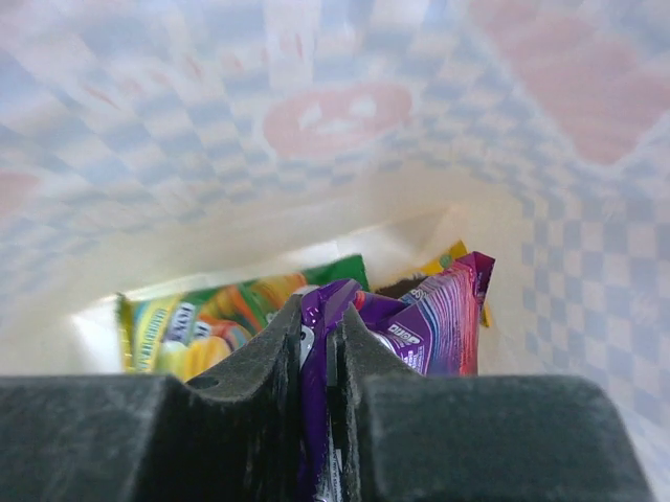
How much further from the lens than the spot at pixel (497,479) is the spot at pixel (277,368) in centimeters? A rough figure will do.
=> roughly 5 cm
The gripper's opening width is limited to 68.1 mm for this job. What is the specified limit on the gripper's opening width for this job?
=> The gripper's opening width is limited to 68.1 mm.
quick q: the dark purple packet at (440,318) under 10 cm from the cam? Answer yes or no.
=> no
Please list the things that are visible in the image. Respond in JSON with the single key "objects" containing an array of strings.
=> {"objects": ["dark gripper", "purple packet", "green and yellow packet", "yellow and dark packet", "pale surface with blue checks and reddish shapes"]}
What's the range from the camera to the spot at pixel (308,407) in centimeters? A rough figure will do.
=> roughly 11 cm
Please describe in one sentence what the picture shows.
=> A dark gripper holds a shiny purple packet, with other colourful packets behind it and a pale surface patterned with blue checks and reddish shapes surrounding them.
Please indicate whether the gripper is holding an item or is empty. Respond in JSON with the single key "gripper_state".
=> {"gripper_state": "holding an item"}
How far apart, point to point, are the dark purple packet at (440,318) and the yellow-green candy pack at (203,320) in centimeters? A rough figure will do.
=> roughly 17 cm
